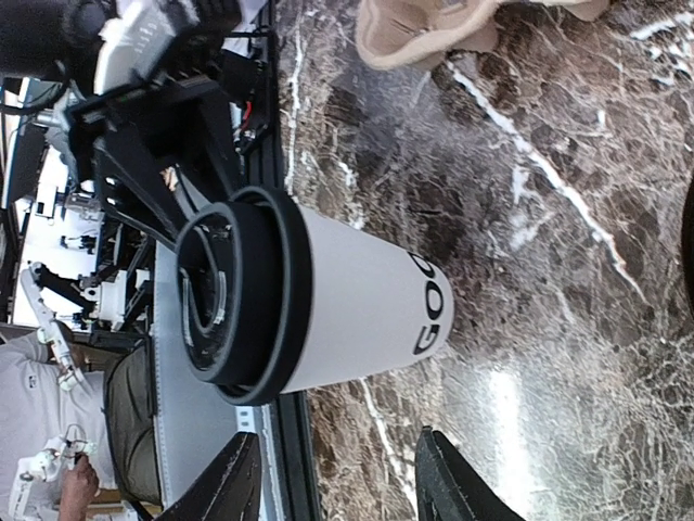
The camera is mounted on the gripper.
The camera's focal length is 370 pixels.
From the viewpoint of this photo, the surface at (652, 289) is 116 millimeters away.
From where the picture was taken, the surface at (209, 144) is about 191 millimeters away.
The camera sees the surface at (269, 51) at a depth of 434 millimeters.
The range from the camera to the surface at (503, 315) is 171 millimeters.
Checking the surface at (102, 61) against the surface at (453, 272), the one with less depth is the surface at (102, 61).
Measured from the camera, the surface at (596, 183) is 140 millimeters away.
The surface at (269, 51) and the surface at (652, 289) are 483 millimeters apart.
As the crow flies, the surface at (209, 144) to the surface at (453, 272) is 152 millimeters.
